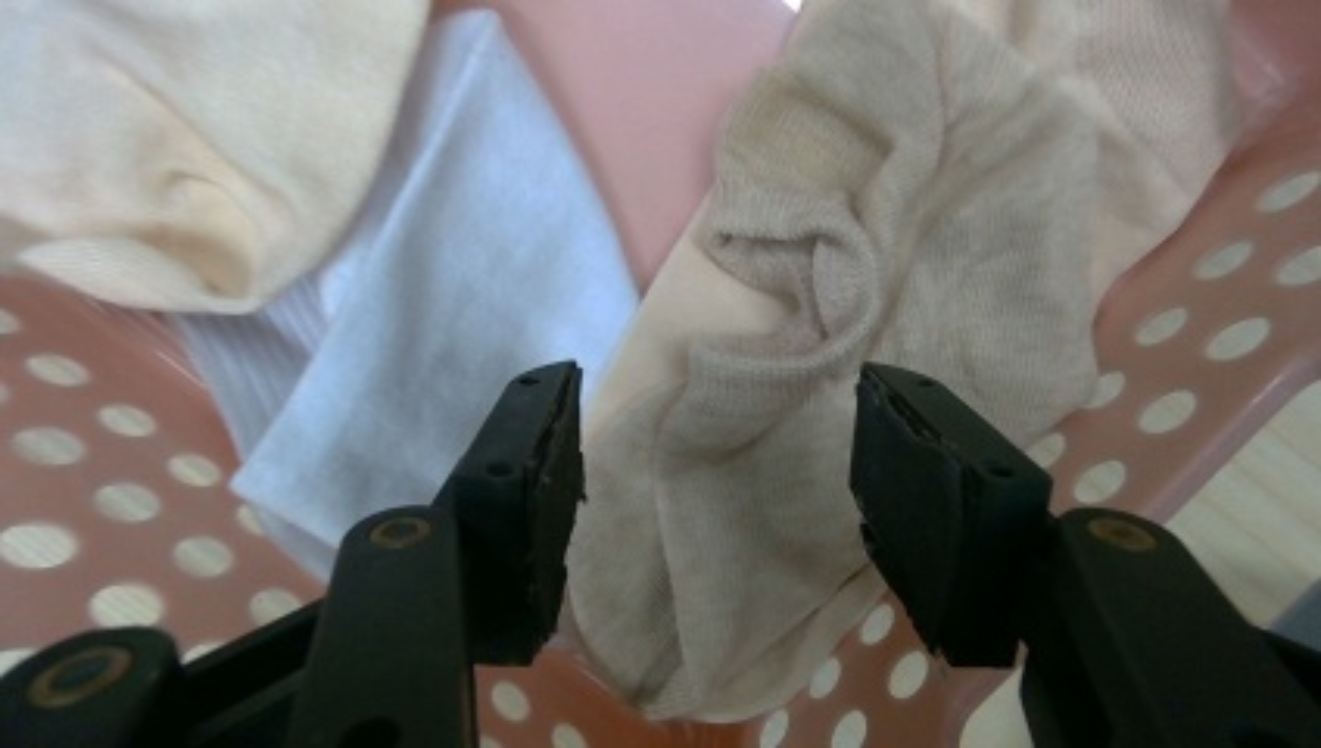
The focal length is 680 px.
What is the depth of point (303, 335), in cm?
13.8
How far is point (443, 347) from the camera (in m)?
0.12
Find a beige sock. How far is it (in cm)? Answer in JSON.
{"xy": [933, 157], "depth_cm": 11.8}
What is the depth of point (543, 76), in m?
0.13
